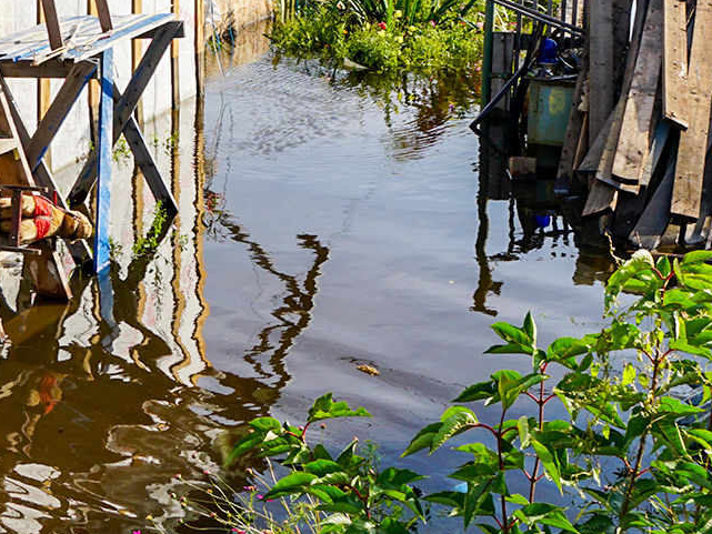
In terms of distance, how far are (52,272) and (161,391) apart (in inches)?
60.3

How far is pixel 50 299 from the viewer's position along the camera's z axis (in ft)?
30.8

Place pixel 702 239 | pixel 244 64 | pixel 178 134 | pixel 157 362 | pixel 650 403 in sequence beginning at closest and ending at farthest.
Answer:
pixel 650 403 < pixel 157 362 < pixel 702 239 < pixel 178 134 < pixel 244 64

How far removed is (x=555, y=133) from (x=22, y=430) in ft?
21.2

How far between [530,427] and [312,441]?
3554 millimetres

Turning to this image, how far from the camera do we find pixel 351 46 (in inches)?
665

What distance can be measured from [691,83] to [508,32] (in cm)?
288

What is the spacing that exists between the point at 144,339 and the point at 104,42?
201 cm

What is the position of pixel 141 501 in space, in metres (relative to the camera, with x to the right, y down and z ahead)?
(-0.97, 1.06, 6.88)

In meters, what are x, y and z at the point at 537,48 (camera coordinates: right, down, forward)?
(1.57, -1.92, 13.29)

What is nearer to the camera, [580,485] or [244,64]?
[580,485]

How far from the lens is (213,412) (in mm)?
7866

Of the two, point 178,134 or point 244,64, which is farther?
point 244,64

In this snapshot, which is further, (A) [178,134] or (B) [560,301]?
(A) [178,134]

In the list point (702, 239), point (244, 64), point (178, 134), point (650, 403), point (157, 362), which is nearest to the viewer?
point (650, 403)

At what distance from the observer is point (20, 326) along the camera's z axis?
8993 millimetres

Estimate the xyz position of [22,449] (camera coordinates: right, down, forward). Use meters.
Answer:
(-1.63, 0.89, 7.35)

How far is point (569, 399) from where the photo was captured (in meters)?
4.09

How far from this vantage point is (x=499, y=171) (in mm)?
12931

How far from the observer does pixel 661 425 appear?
3.87m

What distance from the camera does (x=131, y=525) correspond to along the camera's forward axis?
6657 mm

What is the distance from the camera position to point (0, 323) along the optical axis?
28.8 feet

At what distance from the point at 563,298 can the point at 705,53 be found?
302cm
